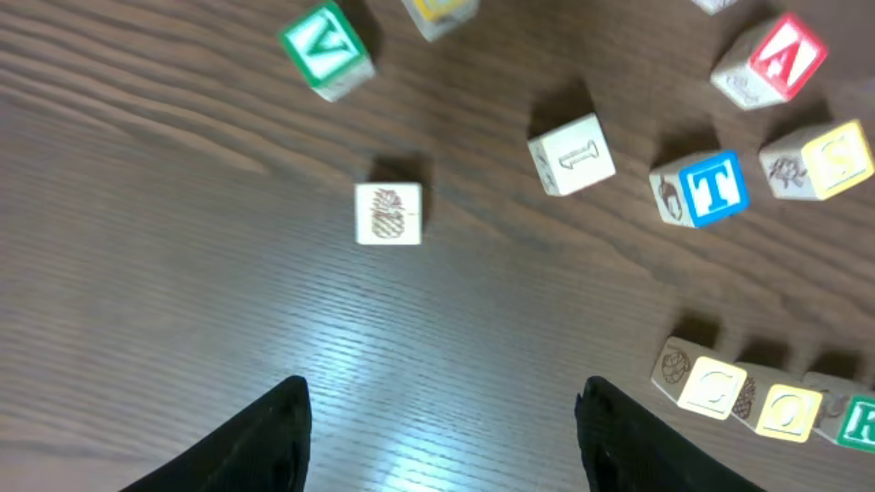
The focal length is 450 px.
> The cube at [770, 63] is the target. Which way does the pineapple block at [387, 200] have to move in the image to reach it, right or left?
Right
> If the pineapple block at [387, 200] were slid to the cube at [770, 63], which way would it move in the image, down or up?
Up
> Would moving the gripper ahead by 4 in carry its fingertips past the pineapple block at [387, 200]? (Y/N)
N
